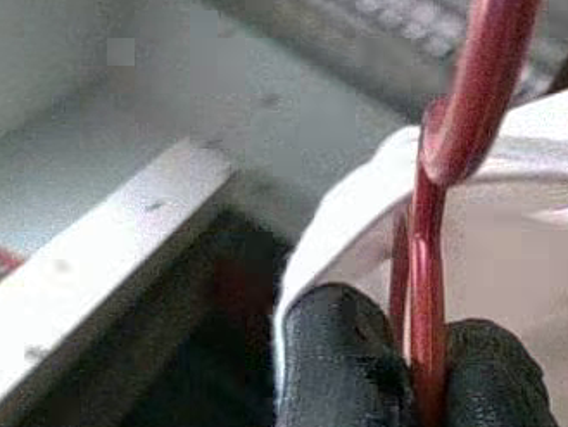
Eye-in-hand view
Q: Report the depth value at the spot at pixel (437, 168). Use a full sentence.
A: The distance from the camera to the spot at pixel (437, 168) is 7.3 cm.
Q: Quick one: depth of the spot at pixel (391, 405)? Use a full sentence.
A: Measured from the camera, the spot at pixel (391, 405) is 6.5 cm away.
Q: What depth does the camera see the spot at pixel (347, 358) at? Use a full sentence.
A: The z-distance from the camera to the spot at pixel (347, 358) is 7.2 cm.
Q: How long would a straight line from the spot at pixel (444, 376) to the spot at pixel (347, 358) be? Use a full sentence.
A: Measured point to point, the spot at pixel (444, 376) and the spot at pixel (347, 358) are 1.2 cm apart.
